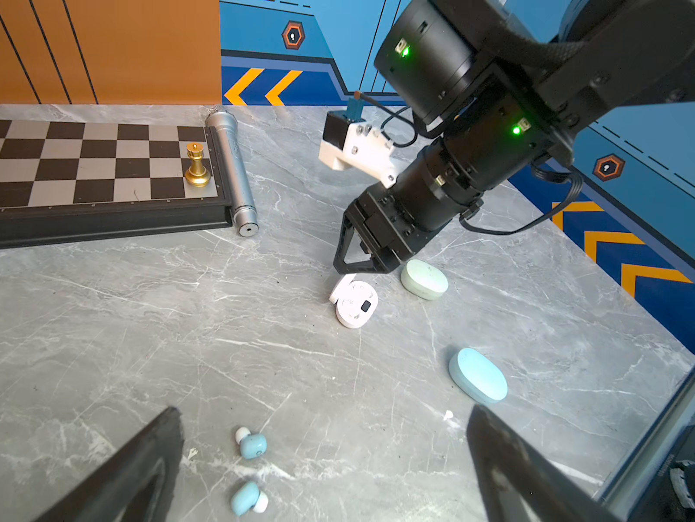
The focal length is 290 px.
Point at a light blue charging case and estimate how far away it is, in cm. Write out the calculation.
Pixel: (479, 377)
Edges: (464, 392), (492, 362)
Apparent span = sqrt((492 - 464)^2 + (392 - 362)^2) = 41 px
Physical span: about 4.5 cm
Depth = focal length * physical span / apparent span = 290 * 4.5 / 41 = 31.8 cm
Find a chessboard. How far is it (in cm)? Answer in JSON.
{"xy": [19, 182], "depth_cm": 30.3}
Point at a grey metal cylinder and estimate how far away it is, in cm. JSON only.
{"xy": [221, 120], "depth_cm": 44.4}
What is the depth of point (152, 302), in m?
0.301
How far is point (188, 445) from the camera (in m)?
0.240
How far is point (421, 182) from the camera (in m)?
0.232
